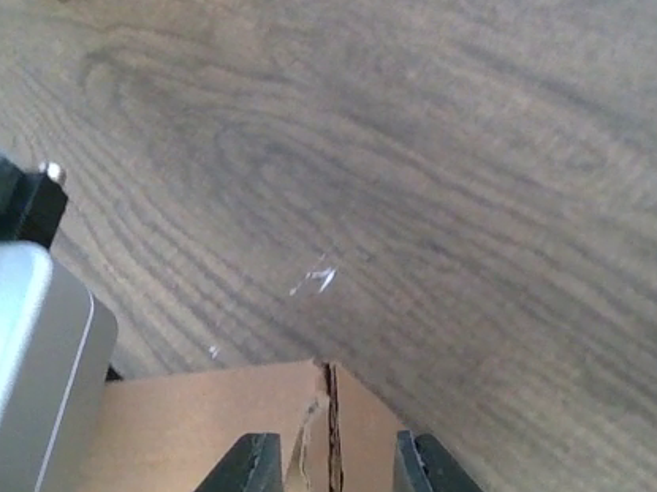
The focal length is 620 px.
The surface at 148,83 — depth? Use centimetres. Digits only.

41.8

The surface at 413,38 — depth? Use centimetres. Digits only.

34.7

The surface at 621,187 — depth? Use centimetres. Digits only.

26.0

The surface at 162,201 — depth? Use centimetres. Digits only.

35.7

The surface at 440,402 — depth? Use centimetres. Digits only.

24.4

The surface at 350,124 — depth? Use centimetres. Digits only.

33.2

